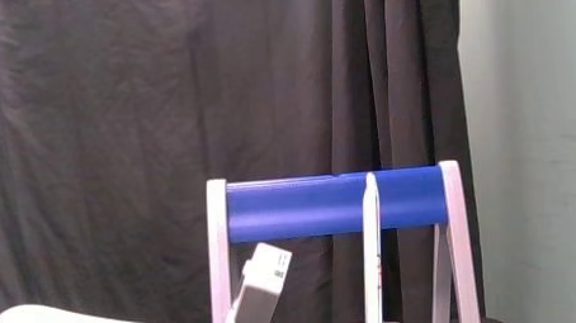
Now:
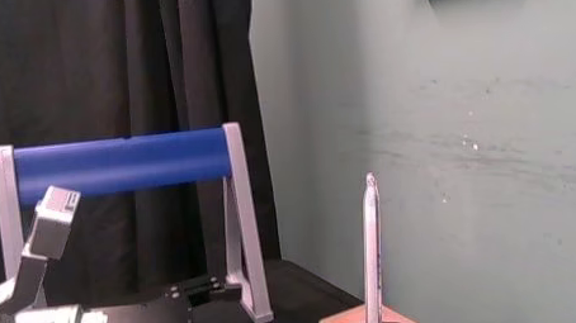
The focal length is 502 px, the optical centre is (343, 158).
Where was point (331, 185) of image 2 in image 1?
[546, 229]
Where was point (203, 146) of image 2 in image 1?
[417, 187]
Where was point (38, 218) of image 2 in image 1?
[246, 284]
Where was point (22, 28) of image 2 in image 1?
[241, 61]
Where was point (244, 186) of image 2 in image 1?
[462, 237]
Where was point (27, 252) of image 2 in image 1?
[231, 321]
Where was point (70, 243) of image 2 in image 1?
hidden
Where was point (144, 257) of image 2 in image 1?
[338, 291]
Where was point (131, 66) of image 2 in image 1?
[336, 95]
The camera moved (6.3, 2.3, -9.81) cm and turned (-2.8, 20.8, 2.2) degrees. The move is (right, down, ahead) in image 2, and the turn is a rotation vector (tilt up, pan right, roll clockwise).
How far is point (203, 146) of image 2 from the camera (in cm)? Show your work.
In image 1: (417, 187)
Lens distortion: small
Without the rotation = (417, 187) rotated by (2.8, -20.8, -2.2) degrees = (233, 163)
Shift in x = 233 − 203 = 30 px
Pixels from centre = 233 − 343 = -110 px
Depth = (focal length × move right − pixels from centre × move ahead) / shift = (502 × 6.3 − (-110) × (-9.81)) / 30 = (3162.6 − 1079.1) / 30 = 2083.5 / 30 = 69.5 cm
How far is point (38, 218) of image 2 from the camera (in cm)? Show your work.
In image 1: (246, 284)
Lens distortion: small
Without the rotation = (246, 284) rotated by (2.8, -20.8, -2.2) degrees = (41, 283)
Shift in y = 283 − 218 = 65 px
Pixels from centre = 283 − 158 = 125 px
Depth = (focal length × move down − pixels from centre × move ahead) / shift = (502 × 2.3 − 125 × (-9.81)) / 65 = (1154.6 − (-1226.25)) / 65 = 2380.85 / 65 = 36.6 cm
